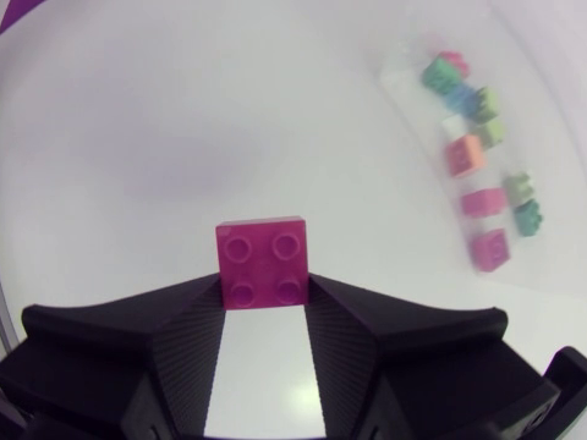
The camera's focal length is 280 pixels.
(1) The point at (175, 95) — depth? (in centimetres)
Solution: 20.7 centimetres
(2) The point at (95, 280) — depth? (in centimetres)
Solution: 17.7 centimetres
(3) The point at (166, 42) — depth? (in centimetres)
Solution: 21.4 centimetres
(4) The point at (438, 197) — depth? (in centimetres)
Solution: 23.1 centimetres
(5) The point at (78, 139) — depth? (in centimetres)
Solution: 18.8 centimetres
